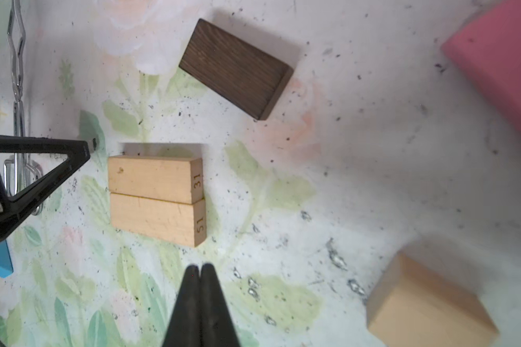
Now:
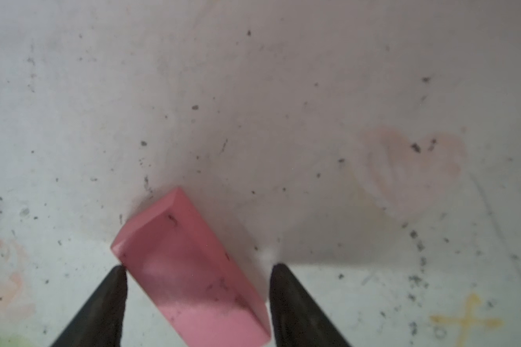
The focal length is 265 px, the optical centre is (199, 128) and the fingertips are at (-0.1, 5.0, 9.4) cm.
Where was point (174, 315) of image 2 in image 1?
out of view
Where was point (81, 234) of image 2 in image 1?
[384, 65]
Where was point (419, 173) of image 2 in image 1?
out of view
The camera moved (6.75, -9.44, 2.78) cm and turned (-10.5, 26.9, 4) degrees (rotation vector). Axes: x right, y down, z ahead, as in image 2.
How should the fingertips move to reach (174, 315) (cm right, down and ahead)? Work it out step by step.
Same point in image 1: out of view, so can't triangulate
Depth by eye ≈ 9.5 cm
Right of the camera ≈ -0.9 cm
Down from the camera ≈ 6.2 cm
From the fingertips = (right, down, depth) − fingertips = (-0.9, 6.2, 9.5) − (-0.1, 5.0, 9.4) = (-0.8, 1.2, 0.1) cm
Between the fingers? maybe
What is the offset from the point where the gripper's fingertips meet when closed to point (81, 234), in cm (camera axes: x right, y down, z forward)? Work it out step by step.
Same point in image 1: (384, 65)
Lens distortion: small
With the camera's turn undone = (384, 65) rotated by (10.5, -26.9, -4) degrees = (236, 19)
Parallax in y = 19 − 234 = -215 px
Pixels from centre = 19 − 128 = -109 px
Depth = (focal length × move down − pixels from centre × move ahead) / parallax = (265 × (-9.44) − (-109) × 2.78) / (-215) = (-2501.6 − (-303.02)) / (-215) = -2198.58 / (-215) = 10.2 cm
Right of the camera ≈ -4.5 cm
Down from the camera ≈ 3.8 cm
From the fingertips = (right, down, depth) − fingertips = (-4.5, 3.8, 10.2) − (-0.1, 5.0, 9.4) = (-4.4, -1.2, 0.8) cm
Between the fingers? maybe
